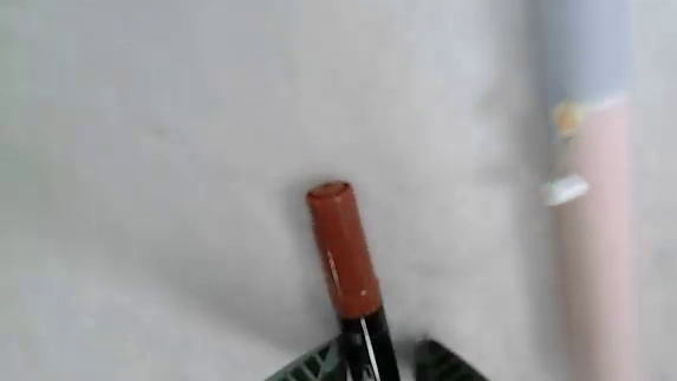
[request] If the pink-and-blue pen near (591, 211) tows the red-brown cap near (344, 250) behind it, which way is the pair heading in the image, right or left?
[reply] right
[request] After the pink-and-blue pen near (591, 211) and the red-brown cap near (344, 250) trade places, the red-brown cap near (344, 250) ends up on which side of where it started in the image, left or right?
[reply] right
